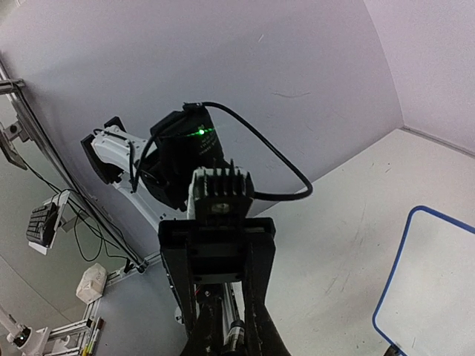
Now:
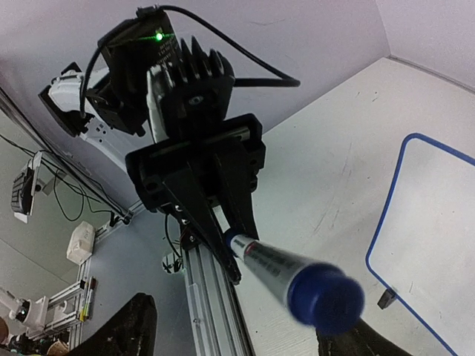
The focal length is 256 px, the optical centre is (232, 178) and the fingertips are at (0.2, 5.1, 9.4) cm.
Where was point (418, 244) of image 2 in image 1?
[420, 303]
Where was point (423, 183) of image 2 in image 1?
[426, 251]
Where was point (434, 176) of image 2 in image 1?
[436, 244]
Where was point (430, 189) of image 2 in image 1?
[432, 256]
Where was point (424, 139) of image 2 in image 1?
[428, 211]
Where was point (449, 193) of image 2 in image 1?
[449, 258]
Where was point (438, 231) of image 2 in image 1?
[439, 292]
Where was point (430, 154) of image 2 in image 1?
[433, 225]
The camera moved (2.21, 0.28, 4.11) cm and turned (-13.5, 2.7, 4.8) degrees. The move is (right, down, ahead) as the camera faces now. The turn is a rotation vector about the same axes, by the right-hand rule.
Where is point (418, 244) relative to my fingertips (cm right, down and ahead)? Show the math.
In image 1: (420, 303)
Lens distortion: too large to triangulate
Depth by eye ≈ 24.0 cm
Right of the camera ≈ 22.0 cm
Down from the camera ≈ 7.8 cm
From the fingertips = (right, down, depth) - fingertips = (22.0, 7.8, 24.0) - (0.2, 5.1, 9.4) = (21.8, 2.7, 14.6) cm
Is that point where the fingertips would close? no
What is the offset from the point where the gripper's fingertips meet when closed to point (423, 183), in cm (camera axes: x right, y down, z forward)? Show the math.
In image 1: (426, 251)
Lens distortion: too large to triangulate
Depth by eye ≈ 22.6 cm
Right of the camera ≈ 20.9 cm
Down from the camera ≈ 0.6 cm
From the fingertips = (right, down, depth) - fingertips = (20.9, 0.6, 22.6) - (0.2, 5.1, 9.4) = (20.7, -4.5, 13.2) cm
Is that point where the fingertips would close? no
